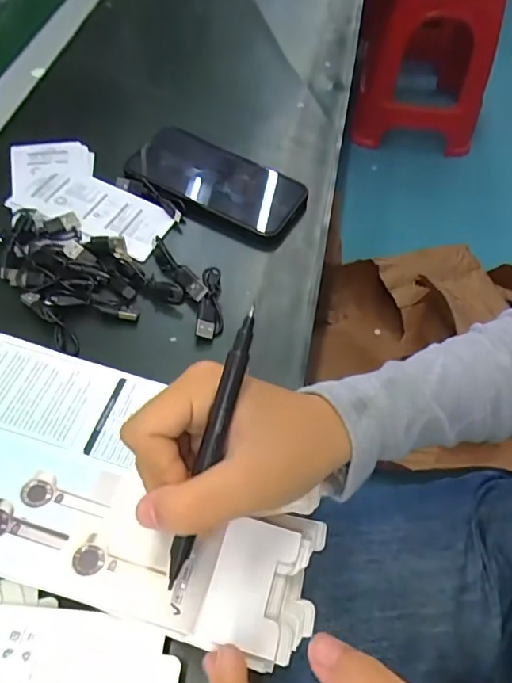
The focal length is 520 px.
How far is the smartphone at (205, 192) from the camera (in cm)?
44.8
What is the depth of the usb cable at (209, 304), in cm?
37.7
